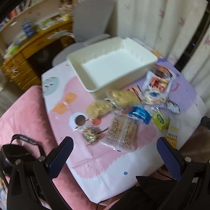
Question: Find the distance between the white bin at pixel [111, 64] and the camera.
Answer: 0.437 m.

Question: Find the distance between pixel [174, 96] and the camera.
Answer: 0.347 m.

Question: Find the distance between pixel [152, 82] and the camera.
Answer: 0.339 m.

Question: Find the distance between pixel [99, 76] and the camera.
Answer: 0.408 m.

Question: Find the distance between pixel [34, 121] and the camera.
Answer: 0.483 m.

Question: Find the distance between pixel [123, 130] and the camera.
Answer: 0.266 m.

